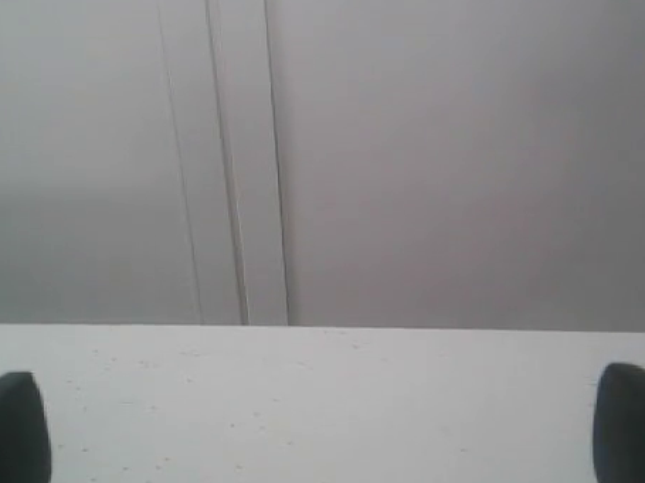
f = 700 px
Question: From the camera, how far is the spot at pixel (x=367, y=37) (centimetres)? Tell me briefly.
Answer: Roughly 77 cm.

Question: Is the spot at pixel (x=614, y=104) nearer than 55 cm to the camera or not? Answer yes or no.
Answer: No.

Question: what is distance of the spot at pixel (x=545, y=478) to the camera
Use centimetres. Tell me briefly.
Answer: Approximately 12 cm.

Question: What's the distance to the spot at pixel (x=88, y=7) from the camera position (centimetres)? Tell me briefly.
Answer: 78 cm from the camera.

Question: From the camera, how far is the spot at pixel (x=569, y=235) (centimetres)? Tell me briefly.
Answer: Roughly 85 cm.

Question: Could you estimate how far the spot at pixel (x=363, y=61) is from the camera (centimetres)? Tell me briefly.
Answer: It's roughly 79 cm from the lens.

Question: distance from camera to the spot at pixel (x=465, y=274) (centimetres)? Tell me briefly.
Answer: Roughly 88 cm from the viewpoint.

